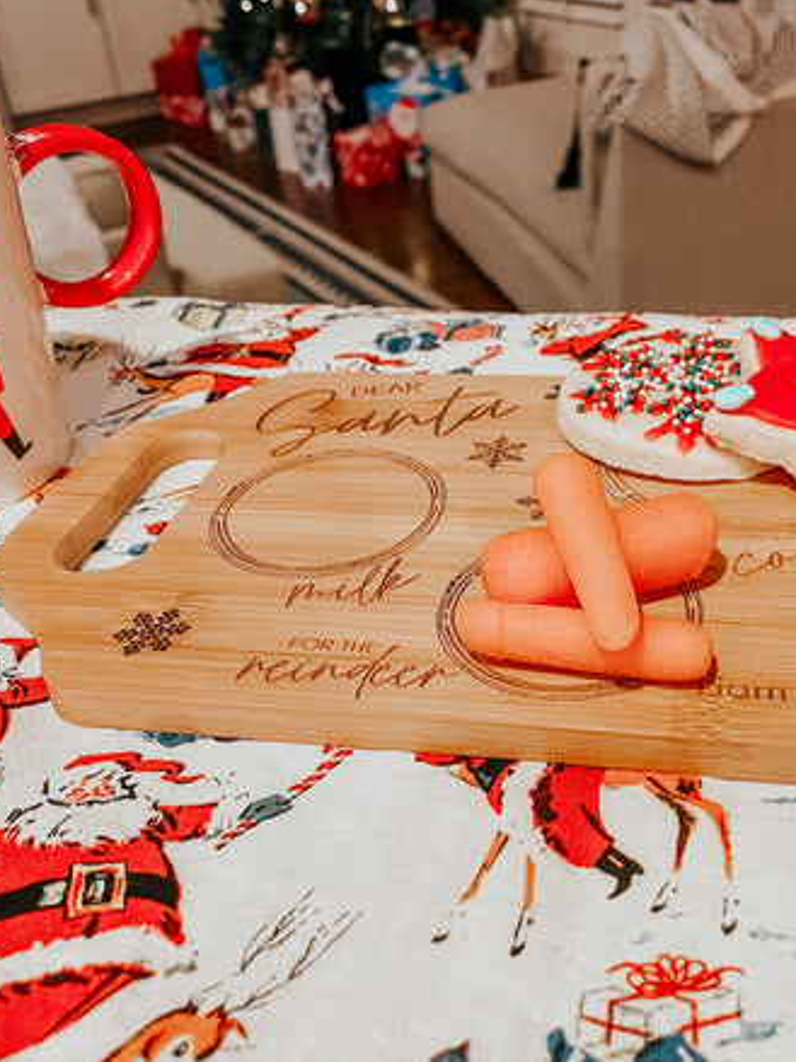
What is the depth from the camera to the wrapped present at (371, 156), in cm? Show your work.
Edge pixels: (334, 156), (402, 156)
Actual size across the line of sight ~ 24.8 cm
Size in pixels = 402 - 334 = 68 px
Focal length ~ 1080 px
Distance = focal length * actual size / size in pixels = 1080 * 24.8 / 68 = 393.9 cm
